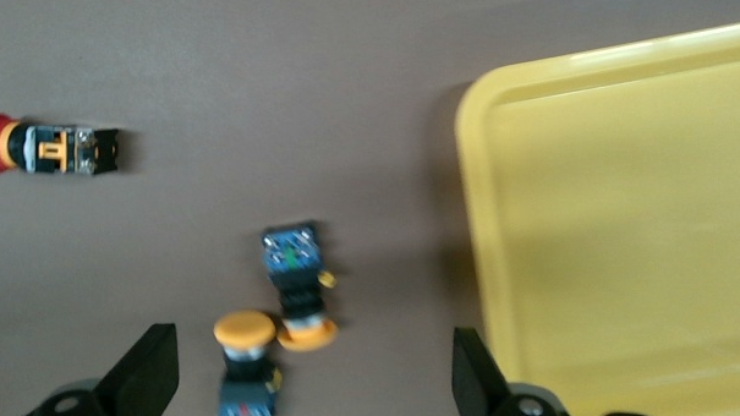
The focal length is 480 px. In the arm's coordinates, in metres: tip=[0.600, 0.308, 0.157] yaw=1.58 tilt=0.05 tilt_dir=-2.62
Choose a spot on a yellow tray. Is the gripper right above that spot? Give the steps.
Yellow tray: pixel (599, 156)
Going straight down, the gripper lands at: (339, 236)
Offset right in the image ≈ 0.176 m
Offset up in the image ≈ 0.052 m
Image right, in the arm's axes = (cos(yaw), sin(yaw)) = (cos(1.58), sin(1.58)) = (-0.009, 1.000)
Image up, in the arm's axes = (-sin(yaw), cos(yaw)) = (-1.000, -0.009)
Move = offset right × image right + offset up × image up = 0.176 × (-0.009, 1.000) + 0.052 × (-1.000, -0.009) = (-0.054, 0.176) m
Goal = tip + move = (0.600, 0.308) + (-0.054, 0.176) = (0.546, 0.484) m
Distance to move = √((-0.054)² + 0.176²) = 0.184 m
Lined up (within 0.02 m)? 0.184 ≥ 0.02, so no
